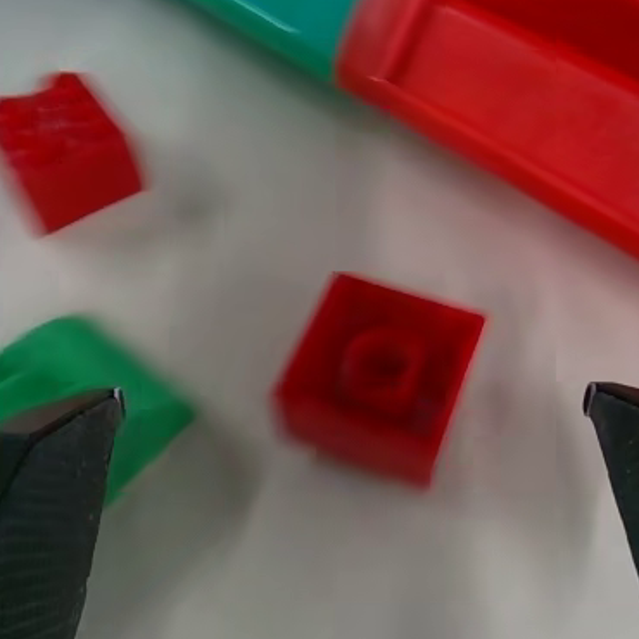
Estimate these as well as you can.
**If this photo were mirrored left to right, would the small green block @ (x=64, y=358) end up on the right half?**
yes

**Which side of the small green block @ (x=64, y=358) would I tap, right or left as seen in the image, to move it farther from the red block @ (x=366, y=389)?**
right

